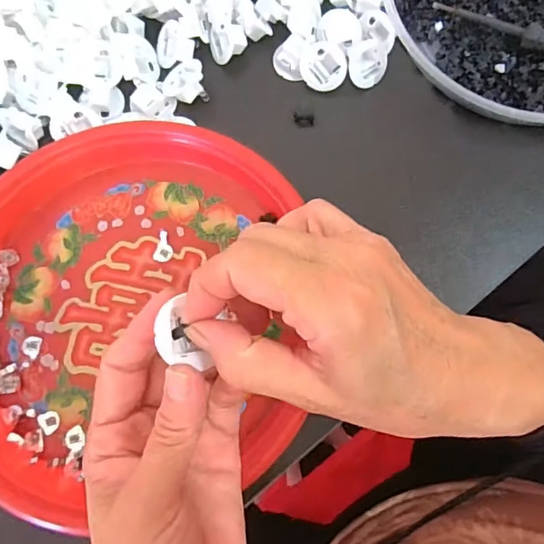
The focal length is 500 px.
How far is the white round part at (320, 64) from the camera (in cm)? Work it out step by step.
Opposite edges: (323, 41), (323, 93)
Physical span ~ 3.8 cm
Span in the image = 93 - 41 = 52 px
Depth = focal length * physical span / span in the image = 500 * 3.8 / 52 = 36.5 cm
